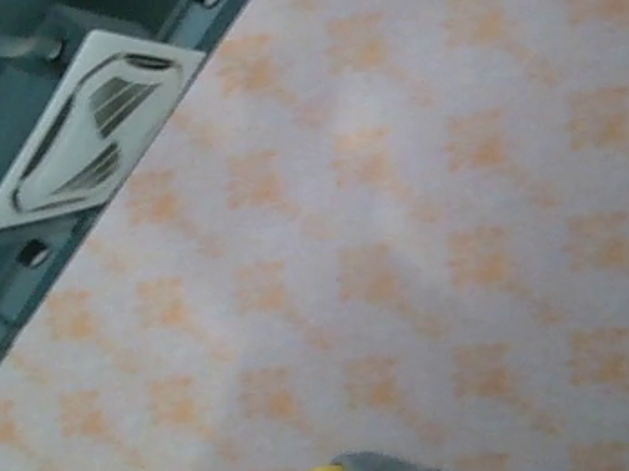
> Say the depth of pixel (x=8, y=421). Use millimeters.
Approx. 707 mm
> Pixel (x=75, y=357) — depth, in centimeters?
Approx. 67.8 cm
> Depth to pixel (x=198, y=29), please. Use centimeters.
Approx. 318.9 cm
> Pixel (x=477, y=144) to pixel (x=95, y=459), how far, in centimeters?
Approx. 46.3 cm
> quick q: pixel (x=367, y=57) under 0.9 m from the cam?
Yep
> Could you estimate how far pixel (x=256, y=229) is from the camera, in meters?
Approx. 0.614 m
